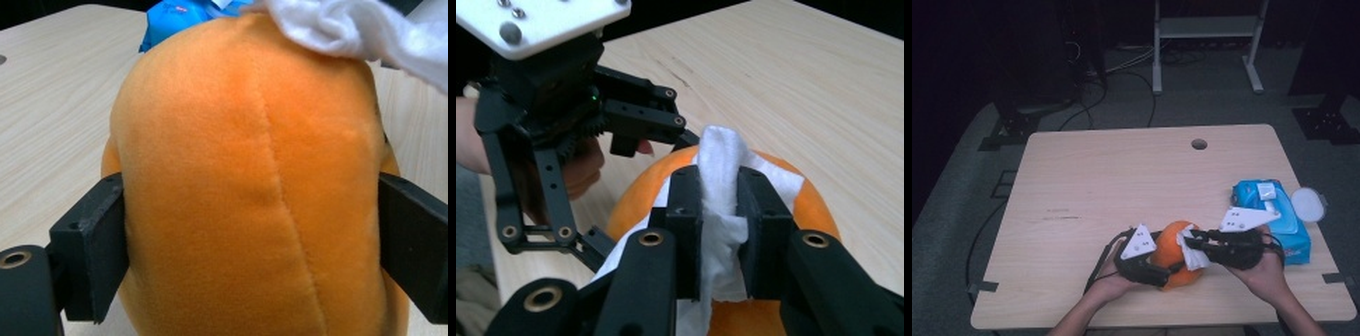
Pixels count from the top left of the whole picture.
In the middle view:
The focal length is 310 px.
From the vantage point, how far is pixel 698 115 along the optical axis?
361 millimetres

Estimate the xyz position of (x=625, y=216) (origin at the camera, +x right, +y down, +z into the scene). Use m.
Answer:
(-0.024, 0.022, 0.138)

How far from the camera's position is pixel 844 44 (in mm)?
460

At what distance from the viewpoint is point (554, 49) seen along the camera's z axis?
0.408 ft

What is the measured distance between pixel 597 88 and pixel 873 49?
445 millimetres

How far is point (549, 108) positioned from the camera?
0.482 feet

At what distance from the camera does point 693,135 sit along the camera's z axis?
191 mm

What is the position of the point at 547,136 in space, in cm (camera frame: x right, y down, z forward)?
(-6.4, -1.5, 14.9)

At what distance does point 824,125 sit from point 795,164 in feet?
0.246

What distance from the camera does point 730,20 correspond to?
1.806ft

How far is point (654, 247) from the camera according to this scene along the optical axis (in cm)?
6.5

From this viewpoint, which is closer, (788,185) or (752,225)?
(752,225)

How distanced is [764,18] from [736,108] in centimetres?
28.0

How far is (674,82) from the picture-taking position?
16.34 inches

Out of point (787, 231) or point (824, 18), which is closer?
point (787, 231)

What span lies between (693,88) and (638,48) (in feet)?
0.502

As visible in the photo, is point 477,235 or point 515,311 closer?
point 515,311
